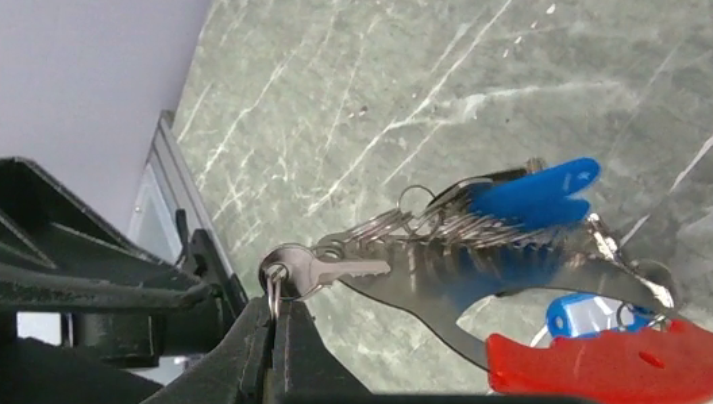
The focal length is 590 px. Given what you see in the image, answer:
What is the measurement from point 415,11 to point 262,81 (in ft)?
0.632

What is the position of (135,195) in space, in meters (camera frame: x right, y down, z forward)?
(-0.301, -0.009, 0.775)

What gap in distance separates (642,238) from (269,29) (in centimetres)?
37.0

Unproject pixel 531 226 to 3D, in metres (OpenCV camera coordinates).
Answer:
(0.060, 0.009, 0.207)

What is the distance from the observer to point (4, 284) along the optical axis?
0.127 metres

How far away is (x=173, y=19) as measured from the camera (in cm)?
64.3

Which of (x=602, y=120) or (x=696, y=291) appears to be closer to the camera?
(x=696, y=291)

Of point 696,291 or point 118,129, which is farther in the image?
point 118,129

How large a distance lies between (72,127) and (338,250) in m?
0.607

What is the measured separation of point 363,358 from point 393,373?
3.0cm

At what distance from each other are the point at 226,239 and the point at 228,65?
17.3 centimetres

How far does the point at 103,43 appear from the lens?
62.5 centimetres

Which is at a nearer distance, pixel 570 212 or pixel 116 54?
pixel 570 212

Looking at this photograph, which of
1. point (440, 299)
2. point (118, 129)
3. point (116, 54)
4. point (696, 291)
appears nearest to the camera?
point (440, 299)

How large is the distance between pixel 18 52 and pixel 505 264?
585 millimetres

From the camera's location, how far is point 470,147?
32.9 cm

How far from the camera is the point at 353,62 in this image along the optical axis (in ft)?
1.373

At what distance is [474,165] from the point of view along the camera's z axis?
32.5 cm

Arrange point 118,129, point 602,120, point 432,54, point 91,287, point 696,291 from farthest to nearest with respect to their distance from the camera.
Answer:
1. point 118,129
2. point 432,54
3. point 602,120
4. point 696,291
5. point 91,287

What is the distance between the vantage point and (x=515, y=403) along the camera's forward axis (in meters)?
0.034

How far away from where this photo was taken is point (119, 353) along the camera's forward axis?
44.2 cm

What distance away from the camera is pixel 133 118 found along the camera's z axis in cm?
70.1

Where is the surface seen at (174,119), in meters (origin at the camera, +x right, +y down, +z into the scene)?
(-0.225, -0.102, 0.715)
